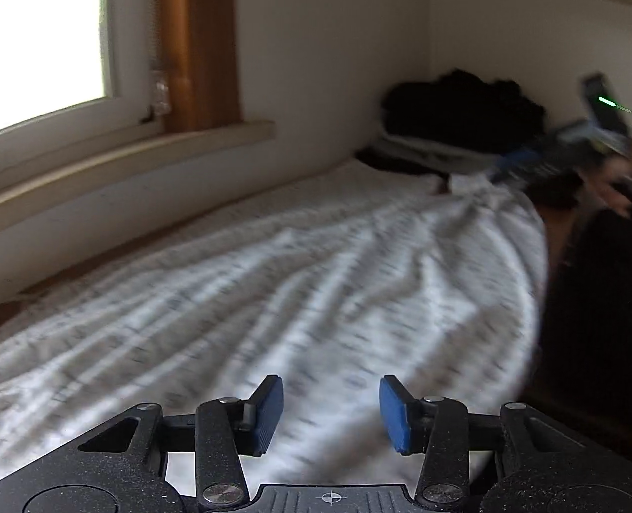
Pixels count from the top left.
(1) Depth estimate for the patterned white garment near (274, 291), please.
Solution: That's 0.283 m.
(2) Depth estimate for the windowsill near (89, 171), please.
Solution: That's 0.343 m.
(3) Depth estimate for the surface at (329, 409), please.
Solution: That's 0.181 m.
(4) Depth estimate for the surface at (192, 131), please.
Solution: That's 0.466 m.
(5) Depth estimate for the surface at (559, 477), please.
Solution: That's 0.051 m.
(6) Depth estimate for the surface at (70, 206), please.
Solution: That's 0.363 m.
